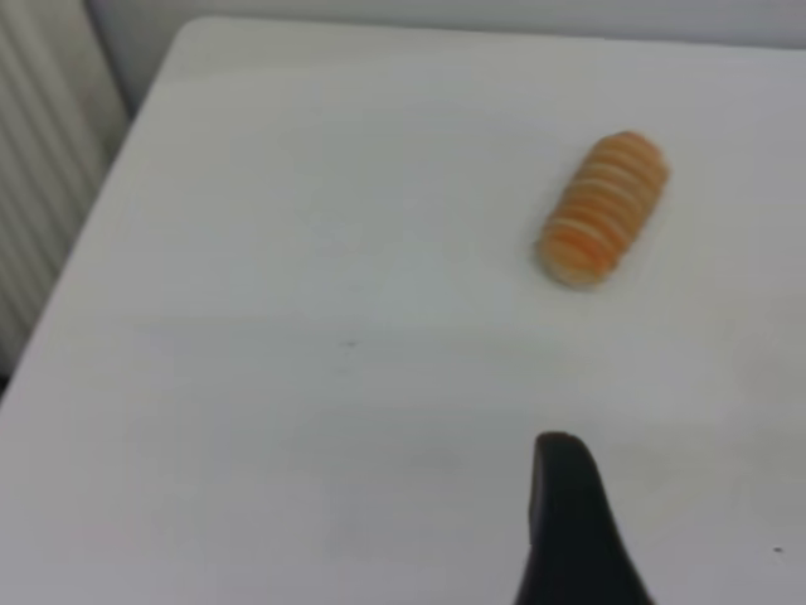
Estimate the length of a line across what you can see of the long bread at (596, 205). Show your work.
True size ≈ 6.5 cm
Edge pixels: (565, 186), (639, 233)
Apparent size = √((639 - 565)² + (233 - 186)²) = 88 px
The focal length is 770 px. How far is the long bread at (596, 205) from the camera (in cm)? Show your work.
Depth = focal length · true size / apparent size = 770 · 6.5 / 88 = 56.9 cm
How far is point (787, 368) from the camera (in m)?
0.531
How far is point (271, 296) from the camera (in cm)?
56.2
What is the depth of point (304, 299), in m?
0.561
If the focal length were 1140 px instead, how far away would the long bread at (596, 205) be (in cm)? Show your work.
Depth = focal length · true size / apparent size = 1140 · 6.5 / 88 = 84.2 cm
